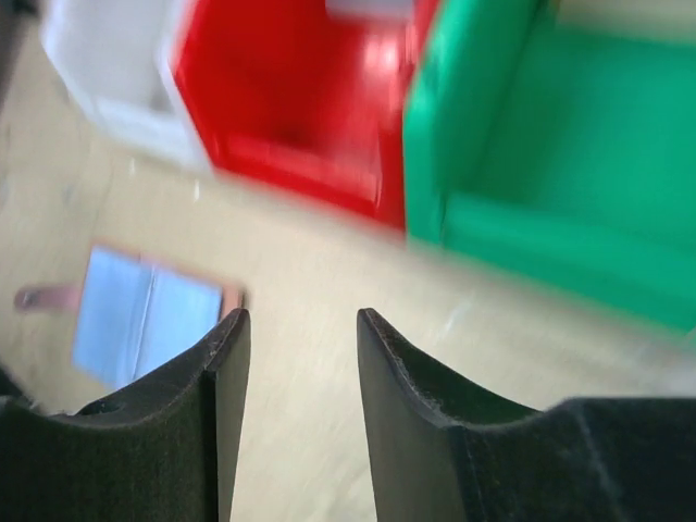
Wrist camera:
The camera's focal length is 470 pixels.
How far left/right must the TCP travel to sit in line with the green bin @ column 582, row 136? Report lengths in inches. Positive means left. -4.5
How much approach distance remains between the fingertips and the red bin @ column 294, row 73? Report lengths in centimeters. 16.7
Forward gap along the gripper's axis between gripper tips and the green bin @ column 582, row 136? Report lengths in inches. 3.3
